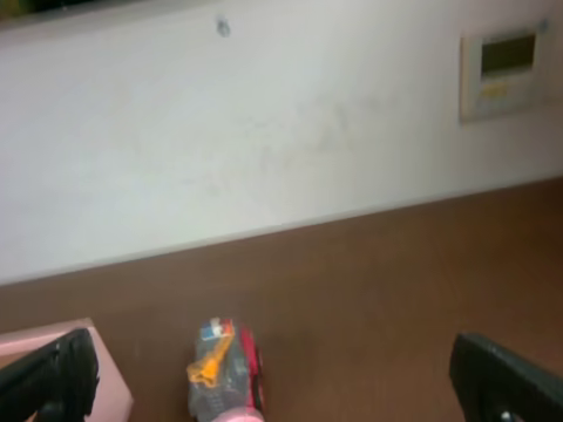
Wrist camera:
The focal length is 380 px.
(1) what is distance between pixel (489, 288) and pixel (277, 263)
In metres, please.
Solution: 0.284 m
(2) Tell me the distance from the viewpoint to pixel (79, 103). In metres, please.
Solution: 0.560 m
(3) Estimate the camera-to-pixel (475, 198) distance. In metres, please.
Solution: 0.653 m
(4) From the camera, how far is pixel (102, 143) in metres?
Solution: 0.590 m
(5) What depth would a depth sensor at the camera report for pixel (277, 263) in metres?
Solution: 0.579 m
